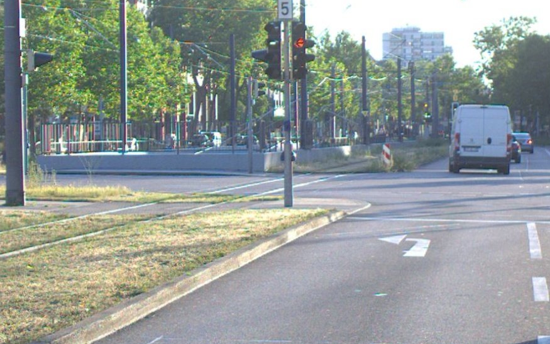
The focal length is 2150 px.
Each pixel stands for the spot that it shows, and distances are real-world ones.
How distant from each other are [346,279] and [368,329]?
15.8 ft

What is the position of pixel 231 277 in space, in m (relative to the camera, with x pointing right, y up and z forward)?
(-0.41, -1.01, 20.62)

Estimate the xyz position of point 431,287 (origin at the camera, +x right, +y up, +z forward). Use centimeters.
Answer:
(146, -107, 2017)

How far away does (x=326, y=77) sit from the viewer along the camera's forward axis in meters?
40.4

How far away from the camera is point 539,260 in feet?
79.1

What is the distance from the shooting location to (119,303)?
1689 cm

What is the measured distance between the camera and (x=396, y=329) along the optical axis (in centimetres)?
1626

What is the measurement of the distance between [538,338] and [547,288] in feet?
14.9

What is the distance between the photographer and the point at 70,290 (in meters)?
18.5

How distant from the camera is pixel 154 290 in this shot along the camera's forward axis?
59.7 feet

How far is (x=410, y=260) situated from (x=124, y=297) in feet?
22.7

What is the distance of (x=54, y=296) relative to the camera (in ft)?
58.5

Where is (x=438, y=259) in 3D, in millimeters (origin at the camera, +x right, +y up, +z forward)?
(1831, -975, 24234)

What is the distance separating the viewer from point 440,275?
21973 mm

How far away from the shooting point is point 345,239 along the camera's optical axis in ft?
92.3
